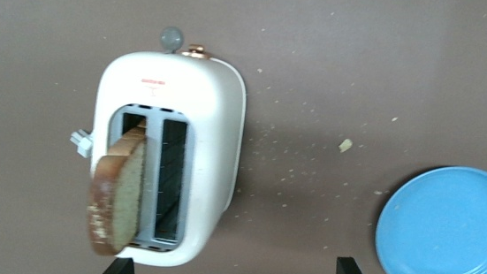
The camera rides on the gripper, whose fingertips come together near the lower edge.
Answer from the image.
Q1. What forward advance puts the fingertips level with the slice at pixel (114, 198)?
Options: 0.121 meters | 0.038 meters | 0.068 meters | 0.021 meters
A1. 0.121 meters

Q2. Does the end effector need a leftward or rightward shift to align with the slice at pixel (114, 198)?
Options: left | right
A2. left

